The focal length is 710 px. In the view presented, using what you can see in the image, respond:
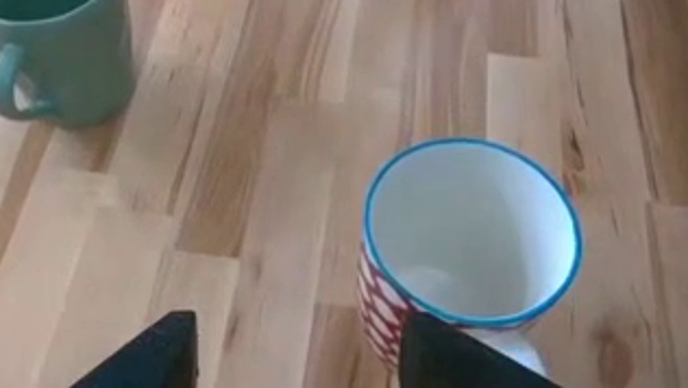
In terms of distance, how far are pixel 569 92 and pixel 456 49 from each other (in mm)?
76

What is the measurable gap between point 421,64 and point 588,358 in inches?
8.28

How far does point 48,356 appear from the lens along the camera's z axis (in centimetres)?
34.9

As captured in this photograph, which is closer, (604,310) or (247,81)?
(604,310)

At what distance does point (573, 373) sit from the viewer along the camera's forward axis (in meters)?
0.369

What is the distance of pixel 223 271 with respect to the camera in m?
0.384

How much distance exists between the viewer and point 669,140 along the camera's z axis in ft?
1.492

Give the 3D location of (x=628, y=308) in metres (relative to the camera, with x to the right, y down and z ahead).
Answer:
(0.147, 0.061, 0.391)

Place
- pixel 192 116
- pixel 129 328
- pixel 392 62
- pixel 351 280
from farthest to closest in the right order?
pixel 392 62 > pixel 192 116 > pixel 351 280 > pixel 129 328

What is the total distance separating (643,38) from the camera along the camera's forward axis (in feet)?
1.647

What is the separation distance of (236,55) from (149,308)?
0.614 ft

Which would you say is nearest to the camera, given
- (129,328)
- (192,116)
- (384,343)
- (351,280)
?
(384,343)

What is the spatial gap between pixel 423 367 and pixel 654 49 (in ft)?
1.507

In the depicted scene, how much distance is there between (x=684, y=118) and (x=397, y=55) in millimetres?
179

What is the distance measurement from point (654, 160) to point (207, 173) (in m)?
0.265

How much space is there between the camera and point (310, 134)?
439 millimetres

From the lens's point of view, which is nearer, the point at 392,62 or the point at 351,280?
the point at 351,280

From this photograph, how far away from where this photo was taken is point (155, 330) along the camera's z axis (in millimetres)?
92

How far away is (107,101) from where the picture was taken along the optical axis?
42.0 centimetres

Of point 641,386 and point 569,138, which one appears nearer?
point 641,386

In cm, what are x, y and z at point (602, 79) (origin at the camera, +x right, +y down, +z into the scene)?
(16.1, -7.2, 47.9)

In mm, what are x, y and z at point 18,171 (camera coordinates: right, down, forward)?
(-199, -14, 408)

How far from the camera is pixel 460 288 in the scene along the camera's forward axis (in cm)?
32.7
